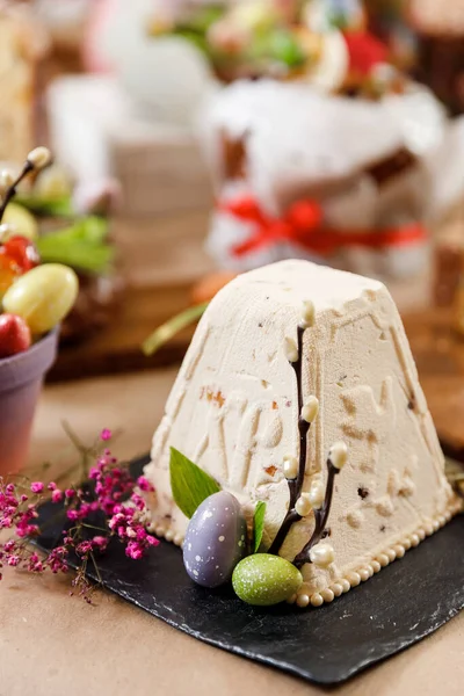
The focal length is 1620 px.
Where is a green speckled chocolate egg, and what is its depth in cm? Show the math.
Position in the image: (266, 579)
Endpoints: (232, 580), (302, 579)
Span in pixels = √((302 − 232)² + (580 − 579)²) = 70 px
Actual span ≈ 2.4 cm
Distance = focal length × actual span ÷ span in pixels = 1620 × 2.4 ÷ 70 = 55.5 cm
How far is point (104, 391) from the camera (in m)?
0.77
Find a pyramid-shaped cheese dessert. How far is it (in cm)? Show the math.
Position in the image: (267, 412)
Endpoints: (232, 282), (390, 560)
Span in pixels = √((390 − 232)² + (560 − 282)²) = 320 px
Actual span ≈ 11.6 cm
Distance = focal length × actual span ÷ span in pixels = 1620 × 11.6 ÷ 320 = 58.7 cm
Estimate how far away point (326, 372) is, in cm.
57.3
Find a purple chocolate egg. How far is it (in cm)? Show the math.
Position in the image: (215, 539)
Endpoints: (204, 586), (225, 491)
Span in pixels = √((225 − 204)² + (586 − 491)²) = 97 px
Actual span ≈ 3.4 cm
Distance = focal length × actual span ÷ span in pixels = 1620 × 3.4 ÷ 97 = 56.8 cm
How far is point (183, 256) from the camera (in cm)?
95.6
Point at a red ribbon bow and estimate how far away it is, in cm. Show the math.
Position in the image: (311, 229)
Endpoints: (218, 208), (422, 240)
Span in pixels = √((422 − 218)² + (240 − 208)²) = 206 px
Actual span ≈ 10.9 cm
Distance = focal length × actual span ÷ span in pixels = 1620 × 10.9 ÷ 206 = 85.7 cm
